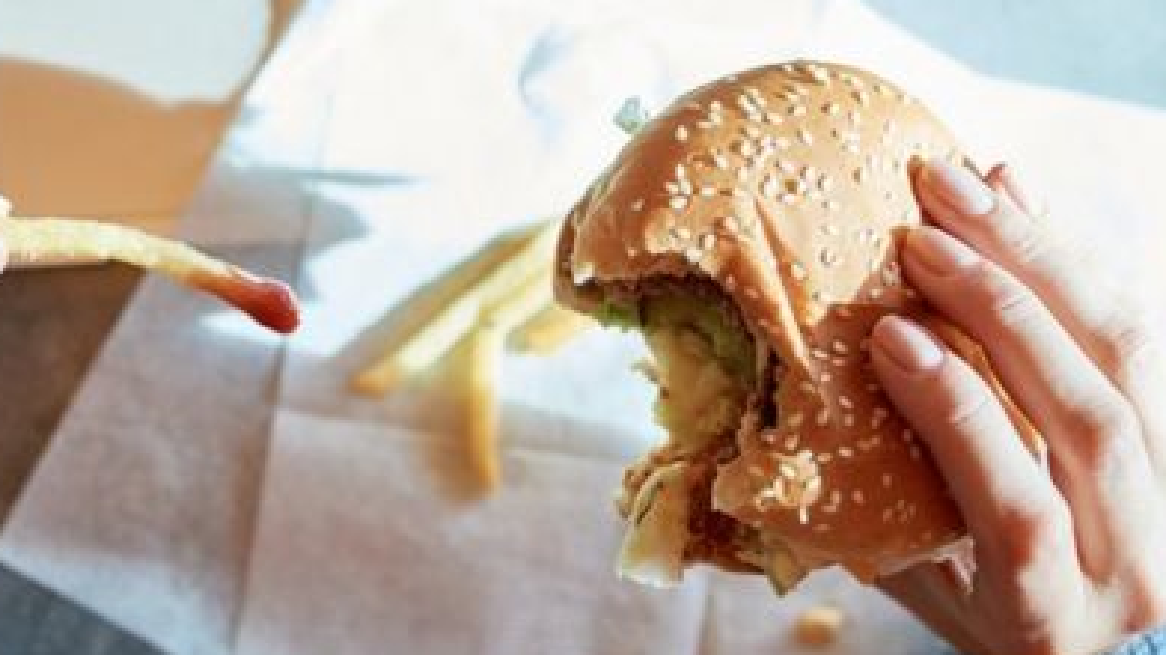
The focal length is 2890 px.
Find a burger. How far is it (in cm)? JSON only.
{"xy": [765, 323], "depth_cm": 65.6}
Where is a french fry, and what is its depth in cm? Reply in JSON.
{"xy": [147, 257], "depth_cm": 68.6}
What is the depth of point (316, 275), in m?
0.82
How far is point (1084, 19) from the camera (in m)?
0.85
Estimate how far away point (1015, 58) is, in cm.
84.3
